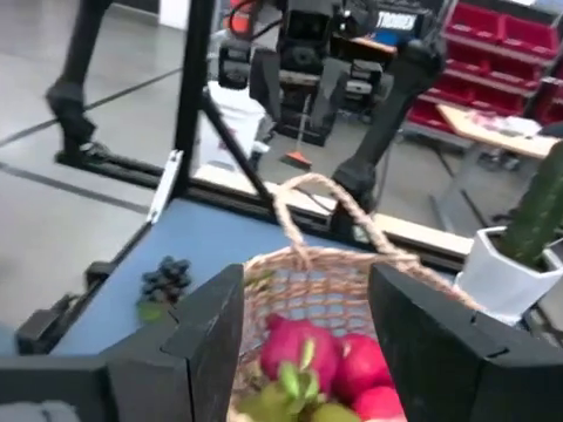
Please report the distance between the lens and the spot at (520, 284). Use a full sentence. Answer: The spot at (520, 284) lies at roughly 2.1 feet from the camera.
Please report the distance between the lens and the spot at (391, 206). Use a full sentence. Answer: The distance between the lens and the spot at (391, 206) is 9.5 feet.
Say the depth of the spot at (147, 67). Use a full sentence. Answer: From where the picture was taken, the spot at (147, 67) is about 14.6 feet away.
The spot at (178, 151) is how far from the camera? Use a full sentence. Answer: The camera is separated from the spot at (178, 151) by 2.5 feet.
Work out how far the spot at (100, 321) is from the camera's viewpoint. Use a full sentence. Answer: From the viewpoint of this photo, the spot at (100, 321) is 1.6 feet away.
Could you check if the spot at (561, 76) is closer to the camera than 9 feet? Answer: nope
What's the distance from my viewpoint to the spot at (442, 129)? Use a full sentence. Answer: In this image, the depth of the spot at (442, 129) is roughly 12.8 feet.
